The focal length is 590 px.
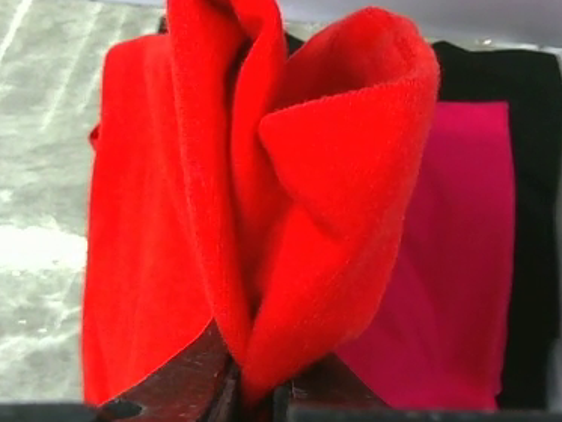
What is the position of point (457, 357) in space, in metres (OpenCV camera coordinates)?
(0.103, 0.086, 0.343)

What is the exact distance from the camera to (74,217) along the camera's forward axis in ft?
1.238

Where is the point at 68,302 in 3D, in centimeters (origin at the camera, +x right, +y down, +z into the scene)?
(-13.4, 5.8, 37.3)

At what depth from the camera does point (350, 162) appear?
92 millimetres

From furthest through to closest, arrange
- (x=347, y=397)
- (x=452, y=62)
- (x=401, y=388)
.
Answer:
1. (x=452, y=62)
2. (x=401, y=388)
3. (x=347, y=397)

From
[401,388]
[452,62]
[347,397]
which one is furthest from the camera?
[452,62]

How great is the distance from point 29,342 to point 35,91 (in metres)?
0.160

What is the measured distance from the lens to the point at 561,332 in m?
0.371

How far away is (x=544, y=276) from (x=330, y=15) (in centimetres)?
21.8

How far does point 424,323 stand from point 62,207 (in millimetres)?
235

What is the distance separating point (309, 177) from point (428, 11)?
0.316m

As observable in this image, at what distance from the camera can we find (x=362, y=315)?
0.339ft

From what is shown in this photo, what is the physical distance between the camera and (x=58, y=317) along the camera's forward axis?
37.2 cm

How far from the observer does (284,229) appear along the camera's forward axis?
0.098 meters

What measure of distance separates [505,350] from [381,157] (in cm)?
30.7

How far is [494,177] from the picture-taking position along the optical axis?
34.3 cm

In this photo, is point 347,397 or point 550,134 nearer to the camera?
point 347,397

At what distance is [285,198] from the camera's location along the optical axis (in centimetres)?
9.9

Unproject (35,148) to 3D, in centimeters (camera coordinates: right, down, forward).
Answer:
(-15.7, -4.0, 38.0)

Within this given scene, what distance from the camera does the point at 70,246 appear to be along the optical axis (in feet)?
1.234

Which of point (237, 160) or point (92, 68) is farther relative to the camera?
point (92, 68)

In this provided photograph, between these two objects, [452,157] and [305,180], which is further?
[452,157]

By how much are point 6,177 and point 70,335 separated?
108 millimetres
